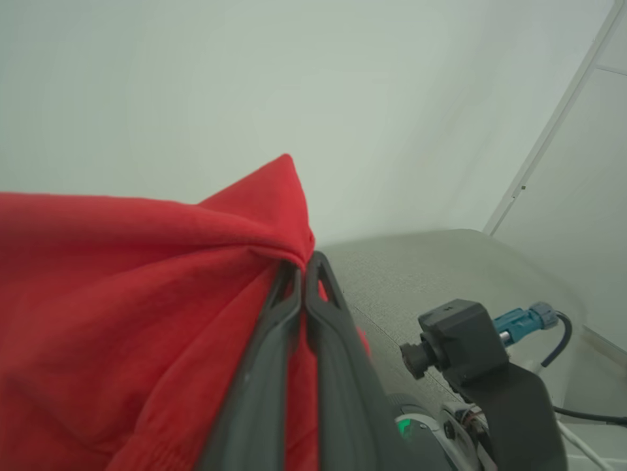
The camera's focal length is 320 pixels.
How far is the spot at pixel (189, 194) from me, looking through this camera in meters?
0.513 meters

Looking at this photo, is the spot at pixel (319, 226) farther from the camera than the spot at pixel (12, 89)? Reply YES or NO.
YES

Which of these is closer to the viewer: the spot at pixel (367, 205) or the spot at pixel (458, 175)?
The spot at pixel (367, 205)

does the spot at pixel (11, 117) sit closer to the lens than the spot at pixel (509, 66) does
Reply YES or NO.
YES

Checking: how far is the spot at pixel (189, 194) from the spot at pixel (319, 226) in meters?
0.350 meters

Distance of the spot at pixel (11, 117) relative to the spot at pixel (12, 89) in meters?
0.029 meters

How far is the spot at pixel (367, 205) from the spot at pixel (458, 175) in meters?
0.511 meters

